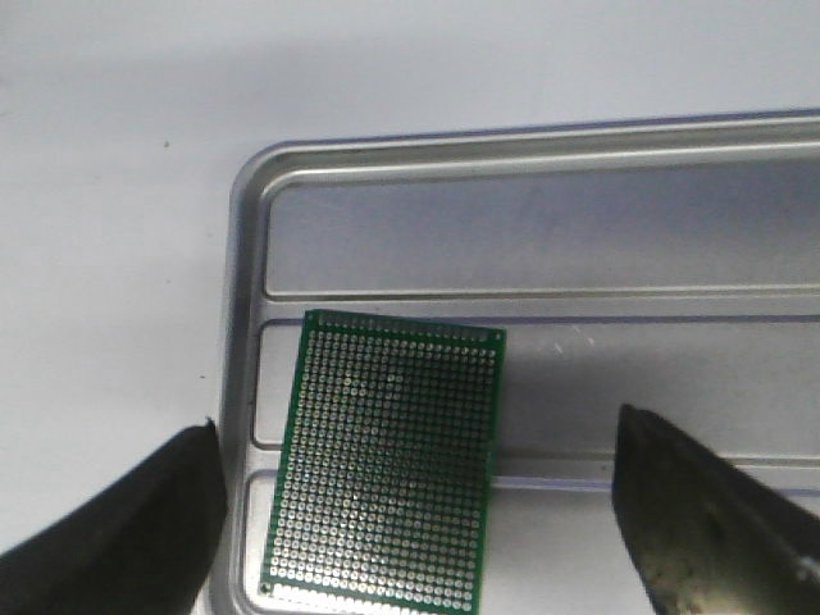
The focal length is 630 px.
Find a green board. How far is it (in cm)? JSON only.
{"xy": [379, 511], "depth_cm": 17.5}
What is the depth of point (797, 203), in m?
0.174
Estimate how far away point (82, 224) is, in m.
0.214
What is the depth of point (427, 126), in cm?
20.1
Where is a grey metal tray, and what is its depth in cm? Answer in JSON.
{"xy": [642, 256], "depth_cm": 17.8}
